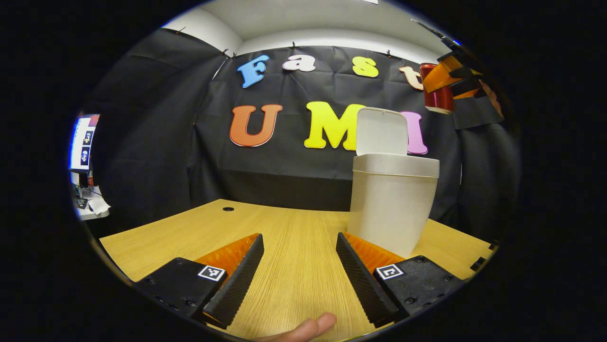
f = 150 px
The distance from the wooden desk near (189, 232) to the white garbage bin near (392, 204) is 50.5cm.
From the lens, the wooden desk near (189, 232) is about 30.7cm away.
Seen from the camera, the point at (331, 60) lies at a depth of 73.2cm.
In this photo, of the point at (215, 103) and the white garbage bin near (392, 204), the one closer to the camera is the white garbage bin near (392, 204).
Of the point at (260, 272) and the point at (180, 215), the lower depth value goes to the point at (260, 272).
